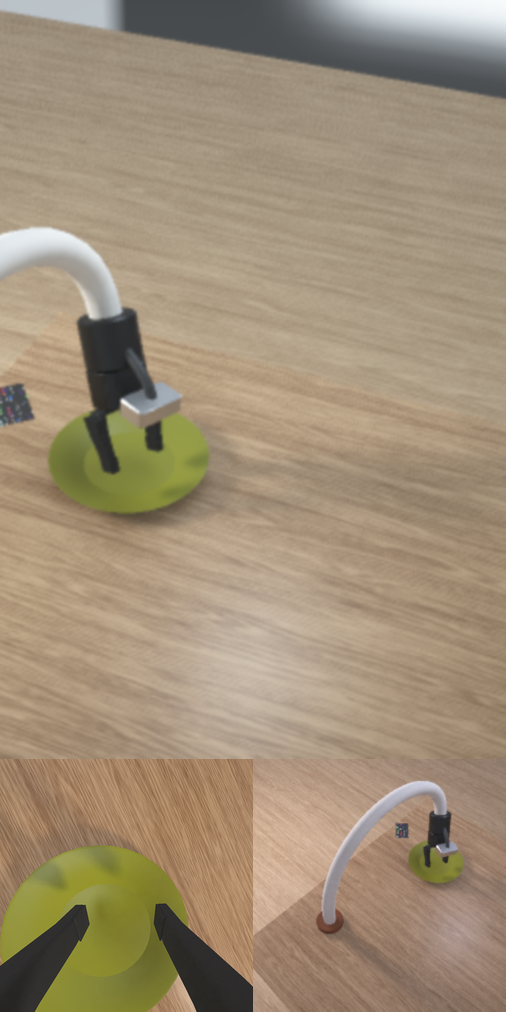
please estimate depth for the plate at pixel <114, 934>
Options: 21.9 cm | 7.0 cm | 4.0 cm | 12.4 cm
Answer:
12.4 cm
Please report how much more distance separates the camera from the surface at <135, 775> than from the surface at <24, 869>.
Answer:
2.0 cm
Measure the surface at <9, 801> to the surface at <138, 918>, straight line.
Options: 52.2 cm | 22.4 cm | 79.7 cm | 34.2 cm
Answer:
22.4 cm
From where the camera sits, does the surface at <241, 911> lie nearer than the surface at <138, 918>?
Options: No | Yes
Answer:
No
